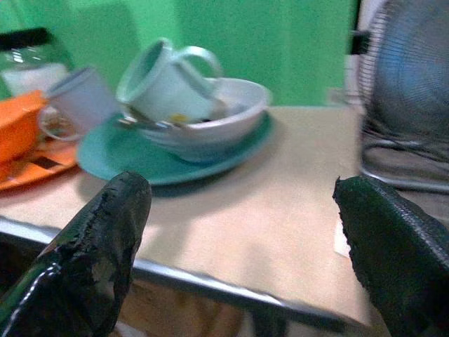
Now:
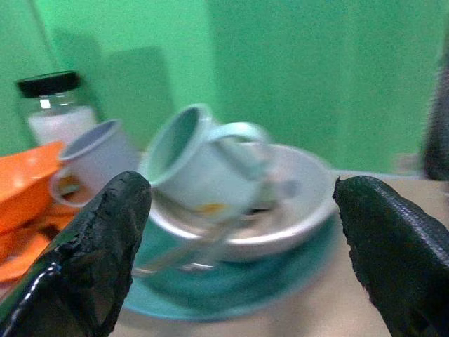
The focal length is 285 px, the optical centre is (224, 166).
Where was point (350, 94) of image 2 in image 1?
[289, 36]
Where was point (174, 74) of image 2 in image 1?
[140, 25]
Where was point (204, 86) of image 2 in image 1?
[168, 35]
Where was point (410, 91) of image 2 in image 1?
[333, 31]
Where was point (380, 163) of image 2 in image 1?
[315, 95]
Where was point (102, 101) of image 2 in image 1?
[73, 56]
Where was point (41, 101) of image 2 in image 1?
[14, 54]
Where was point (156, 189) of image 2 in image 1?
[130, 105]
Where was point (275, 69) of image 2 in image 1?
[228, 17]
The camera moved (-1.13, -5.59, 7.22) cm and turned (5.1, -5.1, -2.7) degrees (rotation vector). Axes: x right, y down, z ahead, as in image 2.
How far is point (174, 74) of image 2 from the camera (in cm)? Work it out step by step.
In image 1: (140, 25)
Lens distortion: small
Corrected for the turn = (140, 25) rotated by (-5.1, 5.1, 2.7) degrees = (175, 55)
Shift in y = 55 - 74 = -19 px
Pixels from centre = 55 - 166 = -111 px
Depth = (focal length * move down - pixels from centre * move ahead) / shift = (285 * (-5.59) - (-111) * 7.22) / (-19) = (-1593.15 - (-801.42)) / (-19) = -791.73 / (-19) = 41.7 cm
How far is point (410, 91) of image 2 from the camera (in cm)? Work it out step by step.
In image 1: (333, 31)
Lens distortion: small
Corrected for the turn = (333, 31) rotated by (-5.1, 5.1, 2.7) degrees = (364, 62)
Shift in x = 364 - 410 = -46 px
Pixels from centre = 364 - 224 = 140 px
Depth = (focal length * move right - pixels from centre * move ahead) / shift = (285 * (-1.13) - 140 * 7.22) / (-46) = (-322.05 - 1010.8) / (-46) = -1332.85 / (-46) = 29.0 cm
